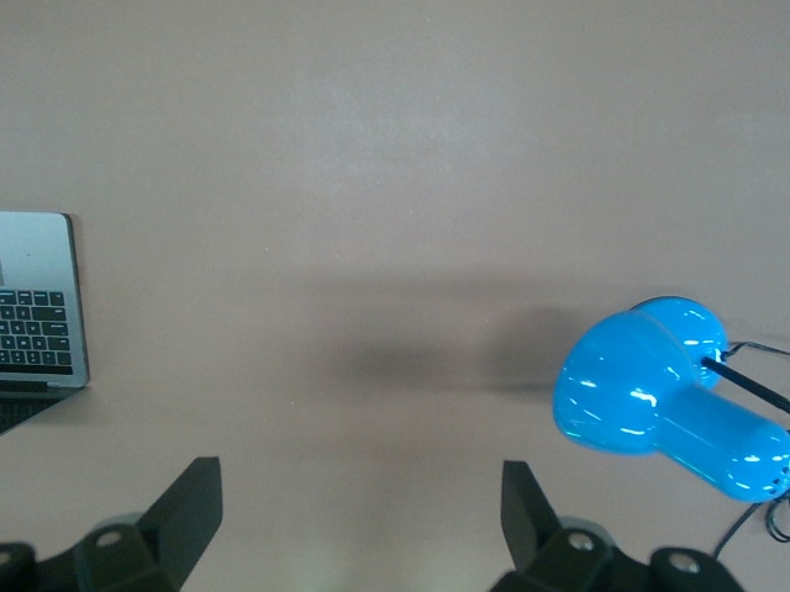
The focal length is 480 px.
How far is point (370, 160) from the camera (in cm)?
52.6
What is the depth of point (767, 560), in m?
0.62
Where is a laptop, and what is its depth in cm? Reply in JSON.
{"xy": [42, 332], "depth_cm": 56.7}
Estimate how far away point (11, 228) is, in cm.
54.1
